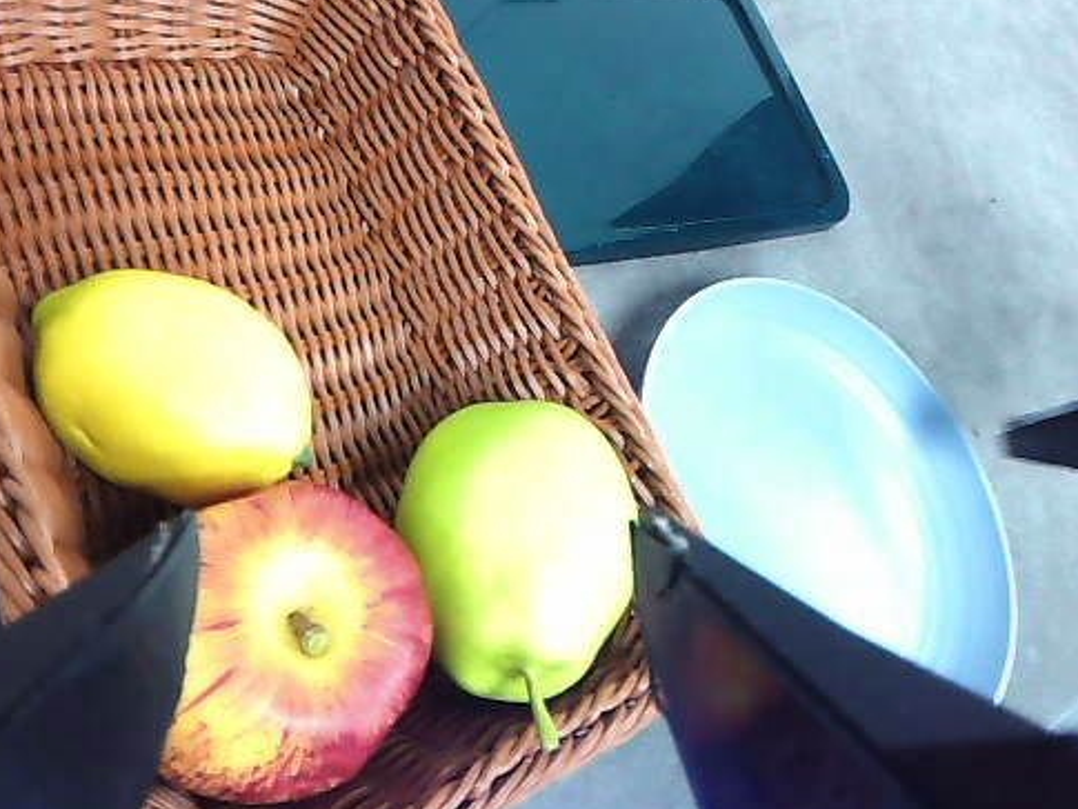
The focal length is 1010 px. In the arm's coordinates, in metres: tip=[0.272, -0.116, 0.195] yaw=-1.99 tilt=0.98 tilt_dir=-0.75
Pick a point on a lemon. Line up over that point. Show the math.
Lemon: pixel (174, 385)
Going straight down, the gripper lands at: (118, 782)
Error right in the picture ≈ -0.012 m, ignoring height (the point only appears right of the landing spot because of the viewpoint)
Error up in the picture ≈ 0.083 m
Picture right, in the arm's axes = (cos(yaw), sin(yaw)) = (cos(-1.99), sin(-1.99)) = (-0.407, -0.913)
Picture up, in the arm's axes = (-sin(yaw), cos(yaw)) = (0.913, -0.407)
Move = error right · picture right + error up · picture up = -0.012 · (-0.407, -0.913) + 0.083 · (0.913, -0.407) = (0.081, -0.023) m
Goal = tip + move = (0.272, -0.116) + (0.081, -0.023) = (0.353, -0.139) m
Length of the move = √(0.081² + (-0.023)²) = 0.084 m
Lined up already (within 0.02 m)? 0.084 ≥ 0.02, so no
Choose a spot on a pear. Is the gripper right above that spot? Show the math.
Pear: pixel (525, 536)
Going straight down, the gripper lands at: (118, 782)
Error right in the picture ≈ 0.078 m
Error up in the picture ≈ 0.052 m
Picture right, in the arm's axes = (cos(yaw), sin(yaw)) = (cos(-1.99), sin(-1.99)) = (-0.407, -0.913)
Picture up, in the arm's axes = (-sin(yaw), cos(yaw)) = (0.913, -0.407)
Move = error right · picture right + error up · picture up = 0.078 · (-0.407, -0.913) + 0.052 · (0.913, -0.407) = (0.016, -0.092) m
Goal = tip + move = (0.272, -0.116) + (0.016, -0.092) = (0.288, -0.208) m
Length of the move = √(0.016² + (-0.092)²) = 0.093 m
Lined up (within 0.02 m)? 0.093 ≥ 0.02, so no
